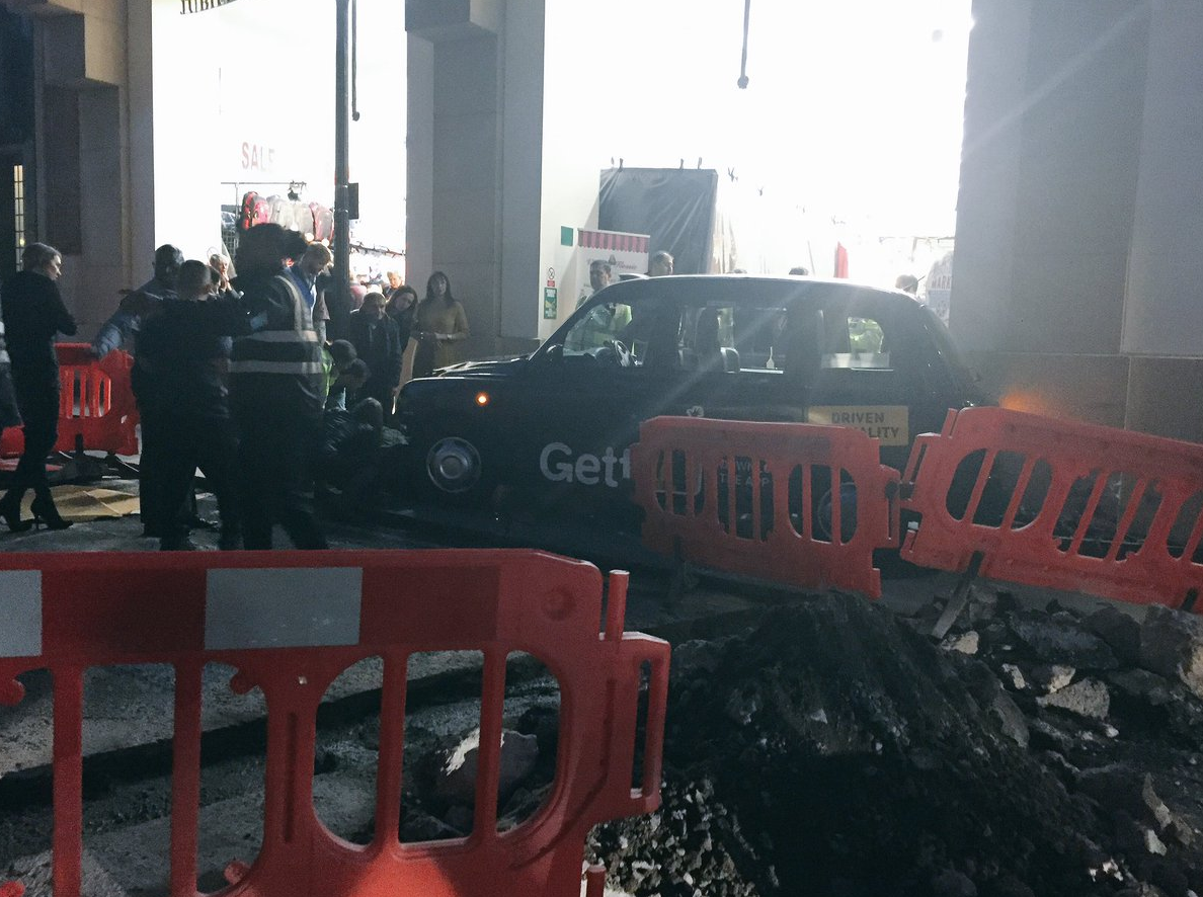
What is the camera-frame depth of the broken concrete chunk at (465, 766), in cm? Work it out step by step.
Edges: (439, 768), (534, 768)
Real span parallel to the image plane ≈ 27.1 cm
Span in the image = 534 - 439 = 95 px
Focal length ≈ 1110 px
Depth = focal length · real span / span in the image = 1110 · 27.1 / 95 = 316.6 cm
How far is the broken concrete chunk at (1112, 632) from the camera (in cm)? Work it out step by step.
Edges: (1091, 613), (1136, 664)
Real span parallel to the image plane ≈ 28.3 cm
Span in the image = √((1136 - 1091)² + (664 - 613)²) = 68 px
Depth = focal length · real span / span in the image = 1110 · 28.3 / 68 = 462.0 cm
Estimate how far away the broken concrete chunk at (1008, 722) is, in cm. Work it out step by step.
Edges: (997, 692), (1026, 748)
Real span parallel to the image plane ≈ 20.8 cm
Span in the image = √((1026 - 997)² + (748 - 692)²) = 63 px
Depth = focal length · real span / span in the image = 1110 · 20.8 / 63 = 366.5 cm
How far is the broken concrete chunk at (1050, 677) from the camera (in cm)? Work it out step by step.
Edges: (1029, 675), (1076, 672)
Real span parallel to the image plane ≈ 17.7 cm
Span in the image = √((1076 - 1029)² + (675 - 672)²) = 47 px
Depth = focal length · real span / span in the image = 1110 · 17.7 / 47 = 418.0 cm
